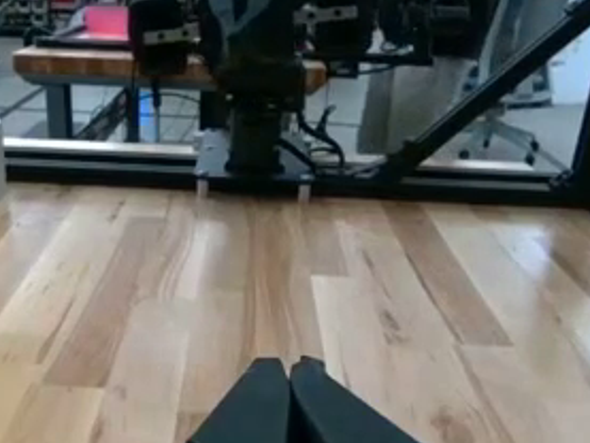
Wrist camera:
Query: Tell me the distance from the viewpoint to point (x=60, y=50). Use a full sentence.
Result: Point (x=60, y=50) is at a depth of 210.3 cm.
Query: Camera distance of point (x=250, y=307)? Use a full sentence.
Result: The depth of point (x=250, y=307) is 52.0 cm.
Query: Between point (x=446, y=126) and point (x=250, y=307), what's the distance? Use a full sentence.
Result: Going straight from point (x=446, y=126) to point (x=250, y=307) covers 39.2 cm.
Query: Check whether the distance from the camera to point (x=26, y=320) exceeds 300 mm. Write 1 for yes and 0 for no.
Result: 1
